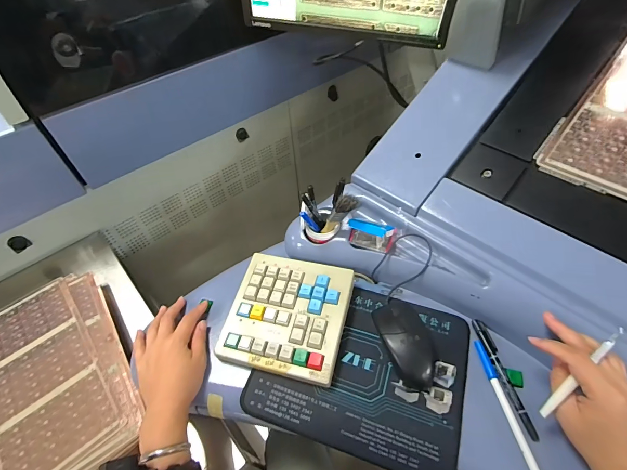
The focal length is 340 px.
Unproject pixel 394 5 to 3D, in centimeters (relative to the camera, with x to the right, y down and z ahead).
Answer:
(13.7, -38.5, 56.3)

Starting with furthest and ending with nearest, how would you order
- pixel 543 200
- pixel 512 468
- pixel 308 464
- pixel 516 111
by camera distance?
1. pixel 308 464
2. pixel 516 111
3. pixel 543 200
4. pixel 512 468

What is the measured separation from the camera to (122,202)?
88.3 cm

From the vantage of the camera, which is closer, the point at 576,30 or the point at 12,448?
the point at 12,448

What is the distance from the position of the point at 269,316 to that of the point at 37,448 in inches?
14.26

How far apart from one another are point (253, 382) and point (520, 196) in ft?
1.429

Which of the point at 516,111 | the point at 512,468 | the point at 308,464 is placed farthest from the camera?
the point at 308,464

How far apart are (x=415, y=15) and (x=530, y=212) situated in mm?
378

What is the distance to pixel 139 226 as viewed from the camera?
85.5 centimetres

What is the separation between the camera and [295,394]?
41.8 cm

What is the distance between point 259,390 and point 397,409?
0.561ft

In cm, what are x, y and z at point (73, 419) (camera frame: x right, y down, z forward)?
(-34.4, 26.4, 48.0)

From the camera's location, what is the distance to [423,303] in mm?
481

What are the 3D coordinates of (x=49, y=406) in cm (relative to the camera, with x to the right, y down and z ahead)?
(-38.7, 25.2, 49.2)

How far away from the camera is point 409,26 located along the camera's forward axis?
0.579 m

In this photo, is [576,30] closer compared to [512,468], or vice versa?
[512,468]

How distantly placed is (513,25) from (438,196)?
304 mm

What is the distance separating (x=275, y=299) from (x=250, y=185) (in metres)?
0.628

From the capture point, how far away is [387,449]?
382 mm

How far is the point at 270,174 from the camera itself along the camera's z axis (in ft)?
3.473

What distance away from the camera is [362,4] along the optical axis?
1.882ft

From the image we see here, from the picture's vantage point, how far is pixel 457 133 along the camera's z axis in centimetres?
52.3

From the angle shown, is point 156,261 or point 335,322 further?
point 156,261
